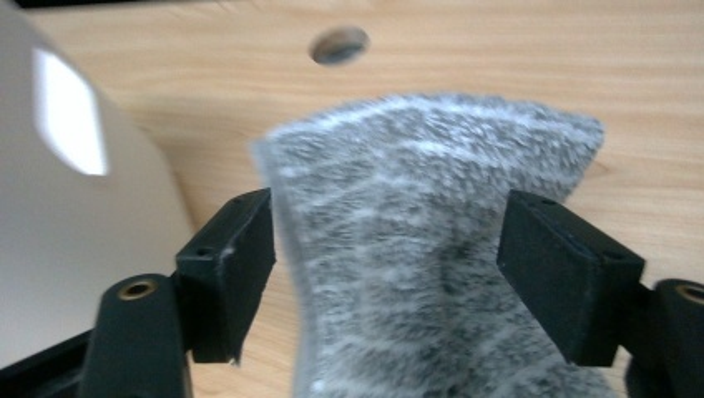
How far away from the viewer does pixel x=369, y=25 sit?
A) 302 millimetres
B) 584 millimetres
A
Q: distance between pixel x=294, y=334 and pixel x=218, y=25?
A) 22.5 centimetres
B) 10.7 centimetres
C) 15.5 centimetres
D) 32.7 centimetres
D
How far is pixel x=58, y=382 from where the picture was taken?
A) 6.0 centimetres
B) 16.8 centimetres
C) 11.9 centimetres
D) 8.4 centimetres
A
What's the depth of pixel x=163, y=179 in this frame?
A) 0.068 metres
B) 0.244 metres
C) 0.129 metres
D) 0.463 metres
B
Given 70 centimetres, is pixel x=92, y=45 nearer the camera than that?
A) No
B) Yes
B
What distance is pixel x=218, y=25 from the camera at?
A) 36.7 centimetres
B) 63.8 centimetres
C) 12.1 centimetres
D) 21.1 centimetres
A
